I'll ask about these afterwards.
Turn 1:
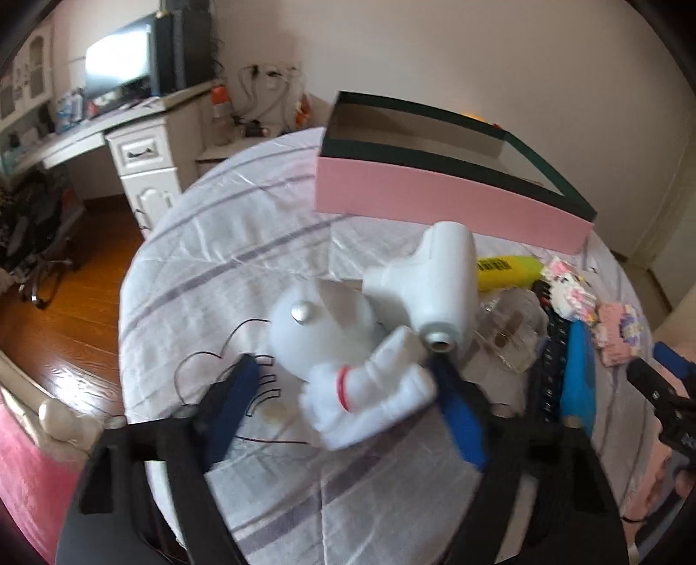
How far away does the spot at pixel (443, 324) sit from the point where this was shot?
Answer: 95 mm.
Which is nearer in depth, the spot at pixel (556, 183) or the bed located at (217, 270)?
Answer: The bed located at (217, 270).
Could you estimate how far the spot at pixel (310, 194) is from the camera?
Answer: 209 mm.
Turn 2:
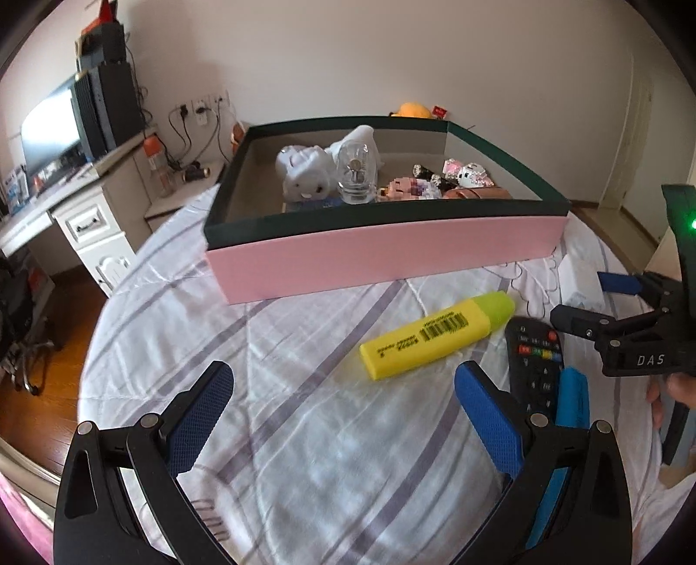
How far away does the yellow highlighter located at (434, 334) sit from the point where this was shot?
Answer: 132 mm.
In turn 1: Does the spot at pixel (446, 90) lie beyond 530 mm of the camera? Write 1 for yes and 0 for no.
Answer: 1
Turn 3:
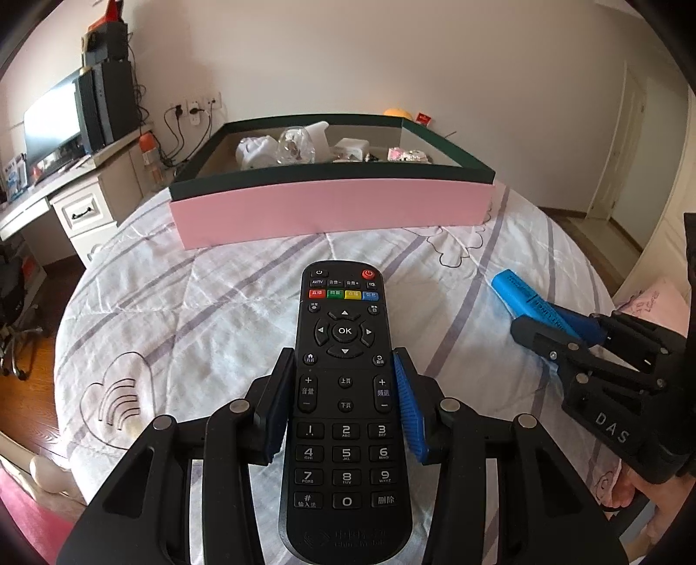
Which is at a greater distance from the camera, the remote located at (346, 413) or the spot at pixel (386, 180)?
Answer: The spot at pixel (386, 180).
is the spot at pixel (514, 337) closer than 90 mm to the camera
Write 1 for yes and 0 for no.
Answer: 0
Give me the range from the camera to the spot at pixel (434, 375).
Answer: 127 mm.
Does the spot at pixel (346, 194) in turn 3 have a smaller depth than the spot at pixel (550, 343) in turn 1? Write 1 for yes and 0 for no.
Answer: 0
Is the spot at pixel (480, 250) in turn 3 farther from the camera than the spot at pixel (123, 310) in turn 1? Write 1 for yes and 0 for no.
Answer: 1
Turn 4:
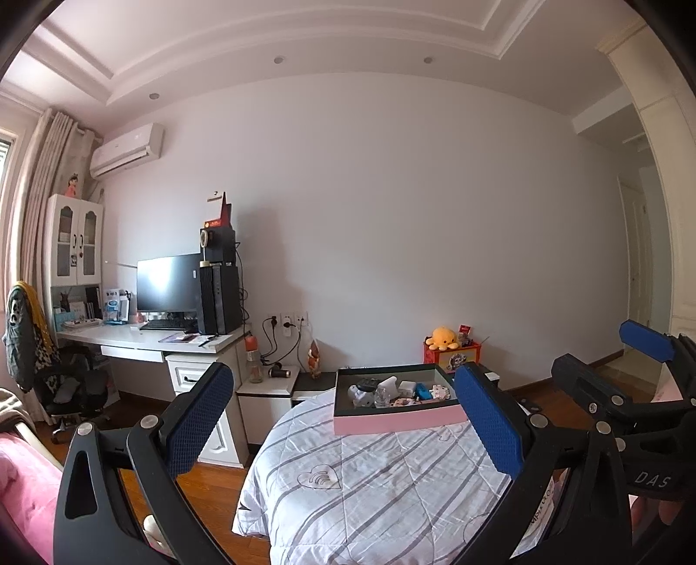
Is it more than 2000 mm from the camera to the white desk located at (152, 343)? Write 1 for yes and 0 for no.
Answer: 0
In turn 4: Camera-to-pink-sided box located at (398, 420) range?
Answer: 465 mm.
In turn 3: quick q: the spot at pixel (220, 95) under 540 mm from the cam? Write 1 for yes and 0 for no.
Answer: 0
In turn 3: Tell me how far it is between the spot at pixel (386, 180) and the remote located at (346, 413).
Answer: 163 mm.
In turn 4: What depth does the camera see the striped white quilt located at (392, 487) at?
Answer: 305 mm.
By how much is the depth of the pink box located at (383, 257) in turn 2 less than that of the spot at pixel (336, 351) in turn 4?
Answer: 1458 mm.
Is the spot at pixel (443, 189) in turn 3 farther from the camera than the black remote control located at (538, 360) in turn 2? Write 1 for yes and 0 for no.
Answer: 1
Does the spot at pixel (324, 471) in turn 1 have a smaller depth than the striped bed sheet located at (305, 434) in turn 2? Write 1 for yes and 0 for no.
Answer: 1
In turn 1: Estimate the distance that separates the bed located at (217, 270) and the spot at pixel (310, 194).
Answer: 103 mm.
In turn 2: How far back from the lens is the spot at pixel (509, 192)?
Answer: 230 mm.
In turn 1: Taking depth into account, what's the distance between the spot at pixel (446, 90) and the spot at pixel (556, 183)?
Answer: 1104 mm.
